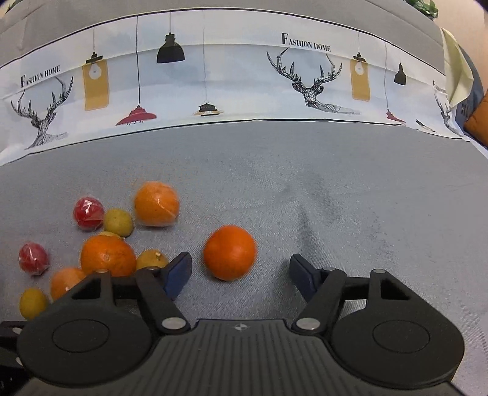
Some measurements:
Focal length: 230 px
How far does the red fruit at pixel column 88, row 212 lie from the point of view of this shot? Roughly is fine. Write numbers in words. -> seven inches
how wide is the orange fruit at pixel column 229, row 252, more than 0.58 inches? Reply YES or NO. -> YES
Which is nearer in depth, the orange fruit at pixel column 229, row 252 or the orange ball at pixel column 156, row 202? -> the orange fruit
